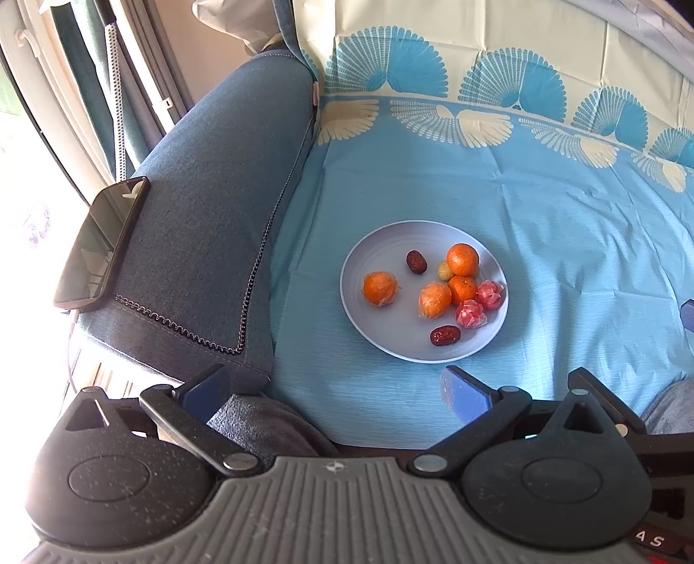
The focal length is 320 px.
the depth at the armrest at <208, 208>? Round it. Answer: Maybe 30 centimetres.
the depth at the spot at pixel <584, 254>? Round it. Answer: Maybe 38 centimetres.
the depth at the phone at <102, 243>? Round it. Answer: Maybe 24 centimetres.
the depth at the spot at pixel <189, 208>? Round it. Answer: Maybe 29 centimetres.
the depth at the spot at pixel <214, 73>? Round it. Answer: Maybe 78 centimetres.
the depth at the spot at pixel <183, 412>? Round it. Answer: Maybe 8 centimetres.
